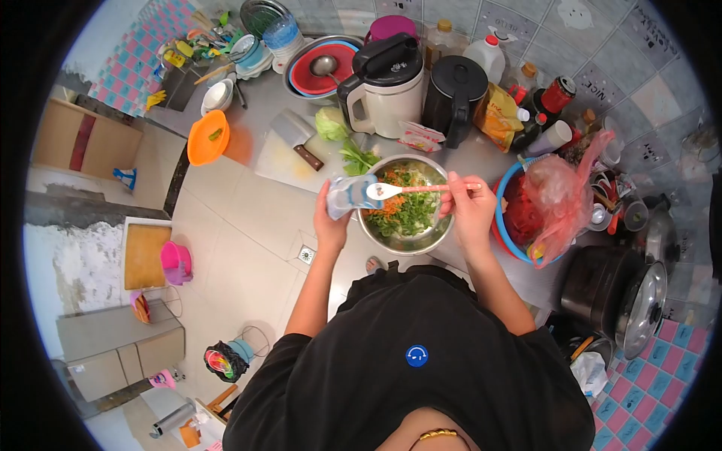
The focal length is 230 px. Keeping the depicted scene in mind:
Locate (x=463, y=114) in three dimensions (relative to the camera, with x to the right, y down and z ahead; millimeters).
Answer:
(173, -227, 401)

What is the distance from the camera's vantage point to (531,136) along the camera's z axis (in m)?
0.527

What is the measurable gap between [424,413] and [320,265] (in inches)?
13.36

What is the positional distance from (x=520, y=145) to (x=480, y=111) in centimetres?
16.8

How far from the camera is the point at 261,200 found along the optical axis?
5.089 ft

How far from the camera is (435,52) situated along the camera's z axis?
1.499 ft

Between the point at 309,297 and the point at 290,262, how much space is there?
1180 mm

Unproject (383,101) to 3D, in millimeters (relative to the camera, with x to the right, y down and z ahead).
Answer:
(14, -303, 499)

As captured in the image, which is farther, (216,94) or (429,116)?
(216,94)

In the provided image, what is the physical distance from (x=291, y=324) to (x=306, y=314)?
3.9 cm

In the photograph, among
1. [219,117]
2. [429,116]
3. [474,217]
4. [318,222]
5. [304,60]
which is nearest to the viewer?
[474,217]

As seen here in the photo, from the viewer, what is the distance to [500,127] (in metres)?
0.550

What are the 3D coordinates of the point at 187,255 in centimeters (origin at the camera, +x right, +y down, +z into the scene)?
(-182.2, 27.5, 164.1)

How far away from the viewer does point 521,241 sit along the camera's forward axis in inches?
19.96

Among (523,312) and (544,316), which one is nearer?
(523,312)

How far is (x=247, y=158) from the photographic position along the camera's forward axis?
787 mm

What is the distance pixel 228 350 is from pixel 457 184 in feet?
5.320

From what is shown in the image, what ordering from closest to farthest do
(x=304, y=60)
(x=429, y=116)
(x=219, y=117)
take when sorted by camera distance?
(x=429, y=116)
(x=304, y=60)
(x=219, y=117)

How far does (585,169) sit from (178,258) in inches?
100.28

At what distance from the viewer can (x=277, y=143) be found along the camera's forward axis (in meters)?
0.692

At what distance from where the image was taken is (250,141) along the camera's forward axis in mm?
781

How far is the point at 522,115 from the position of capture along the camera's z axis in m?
0.428

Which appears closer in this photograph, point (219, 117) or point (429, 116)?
point (429, 116)
